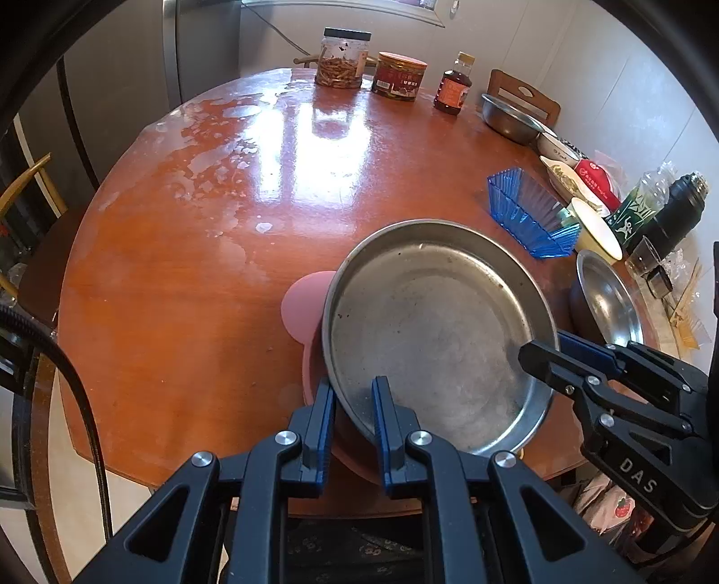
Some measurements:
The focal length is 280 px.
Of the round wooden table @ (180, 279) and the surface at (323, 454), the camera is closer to the surface at (323, 454).
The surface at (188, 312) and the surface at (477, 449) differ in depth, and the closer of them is the surface at (477, 449).
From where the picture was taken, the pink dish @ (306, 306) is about 14.2 cm away.
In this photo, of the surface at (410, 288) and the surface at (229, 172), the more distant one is the surface at (229, 172).
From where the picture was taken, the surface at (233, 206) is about 20.9 cm away.
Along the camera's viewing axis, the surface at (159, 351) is 14.3 cm out.
